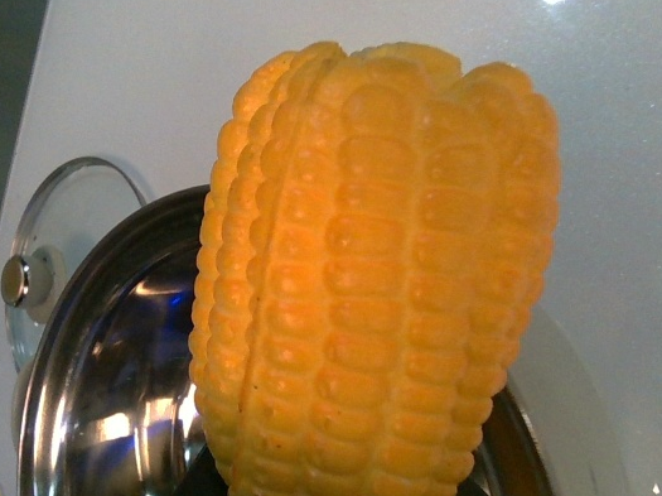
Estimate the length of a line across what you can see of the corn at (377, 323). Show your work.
True size ≈ 4.6 cm
Opposite edges: (196, 297), (520, 345)
Size in the image = √((520 - 196)² + (345 - 297)²) = 328 px
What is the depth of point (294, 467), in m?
0.064
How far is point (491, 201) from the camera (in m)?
0.061
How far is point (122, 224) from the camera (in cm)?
21.0
